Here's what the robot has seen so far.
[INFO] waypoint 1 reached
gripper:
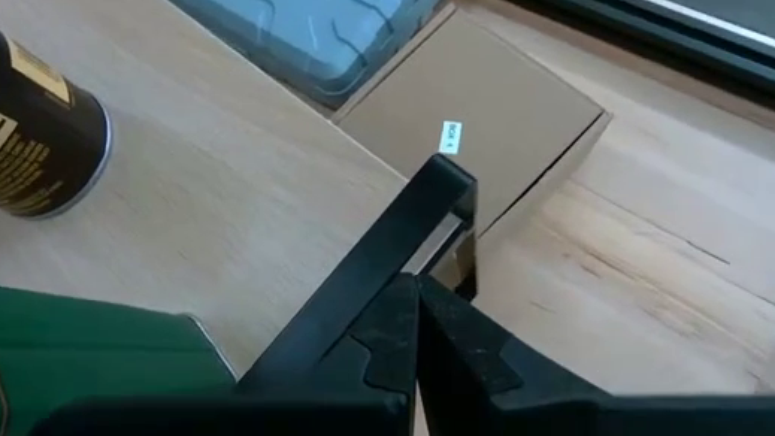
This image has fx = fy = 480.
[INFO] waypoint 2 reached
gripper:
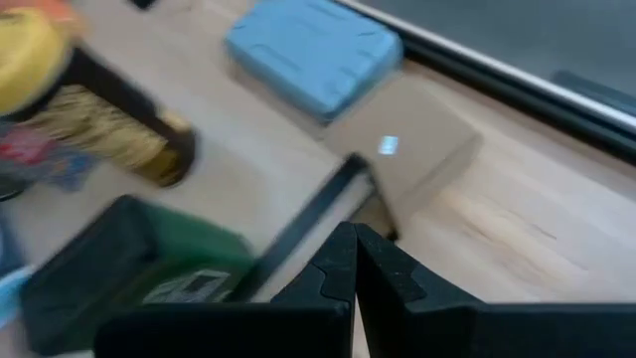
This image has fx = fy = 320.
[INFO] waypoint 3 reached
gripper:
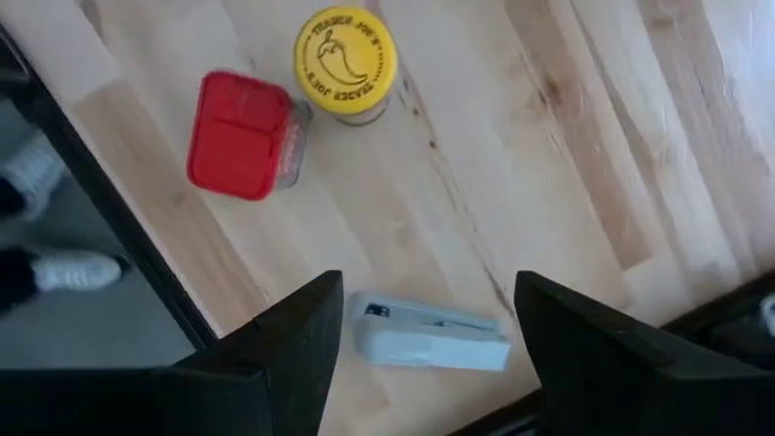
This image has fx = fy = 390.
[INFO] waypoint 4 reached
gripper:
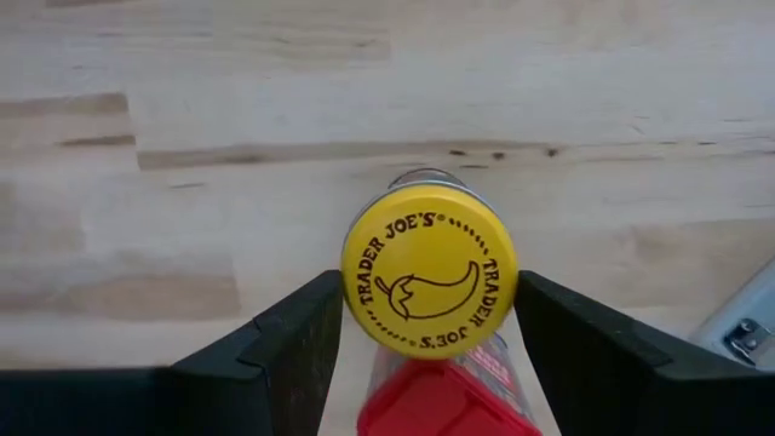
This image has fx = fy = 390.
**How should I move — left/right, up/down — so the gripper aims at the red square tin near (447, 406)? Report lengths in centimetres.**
0.8 centimetres to the right and 5.7 centimetres down should do it.

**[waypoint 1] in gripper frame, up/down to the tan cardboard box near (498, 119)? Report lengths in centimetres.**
Jog 1.4 centimetres up.

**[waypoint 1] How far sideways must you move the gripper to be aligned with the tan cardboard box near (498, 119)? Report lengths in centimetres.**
I'd say 5.3 centimetres to the right.

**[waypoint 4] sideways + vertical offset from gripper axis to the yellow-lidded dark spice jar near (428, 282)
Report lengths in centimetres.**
The offset is 0.2 centimetres to the left and 0.4 centimetres up.

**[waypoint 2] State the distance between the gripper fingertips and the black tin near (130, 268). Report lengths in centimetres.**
roughly 7.5 centimetres

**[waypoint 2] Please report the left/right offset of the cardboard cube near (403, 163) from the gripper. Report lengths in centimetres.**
5.7 centimetres to the right to line up with the cardboard cube near (403, 163).

